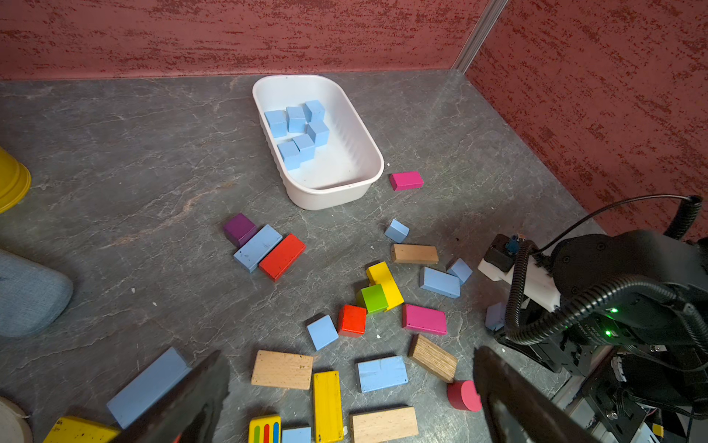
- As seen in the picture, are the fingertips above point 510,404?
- Yes
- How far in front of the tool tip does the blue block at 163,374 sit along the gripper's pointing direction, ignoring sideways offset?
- 9.2 centimetres
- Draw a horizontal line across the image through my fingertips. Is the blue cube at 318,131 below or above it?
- Above
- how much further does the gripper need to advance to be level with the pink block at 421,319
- 18.6 centimetres
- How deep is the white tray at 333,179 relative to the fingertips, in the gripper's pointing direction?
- 36.2 centimetres
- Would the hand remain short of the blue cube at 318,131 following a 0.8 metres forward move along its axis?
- No
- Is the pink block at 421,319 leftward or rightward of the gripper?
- Right
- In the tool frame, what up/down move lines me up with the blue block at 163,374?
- Down 15.0 centimetres
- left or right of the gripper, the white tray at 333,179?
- Left
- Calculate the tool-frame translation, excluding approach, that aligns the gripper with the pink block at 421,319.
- Right 9.7 centimetres and down 18.1 centimetres
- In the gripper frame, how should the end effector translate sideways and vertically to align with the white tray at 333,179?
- Left 3.2 centimetres and down 5.1 centimetres
